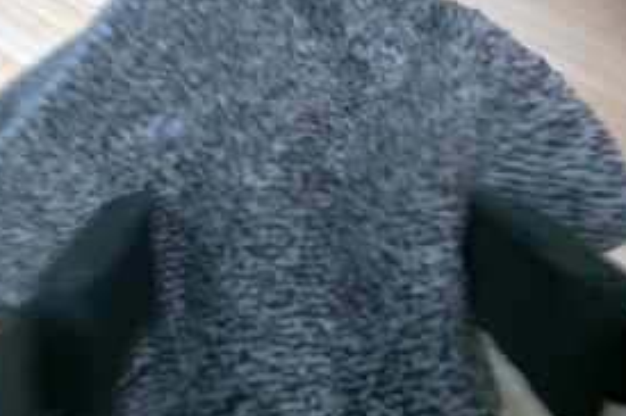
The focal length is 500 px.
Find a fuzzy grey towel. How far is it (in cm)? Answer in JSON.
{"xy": [297, 214], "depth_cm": 10.2}
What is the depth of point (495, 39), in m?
0.098
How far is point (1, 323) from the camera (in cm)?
6.1
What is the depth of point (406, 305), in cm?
9.1
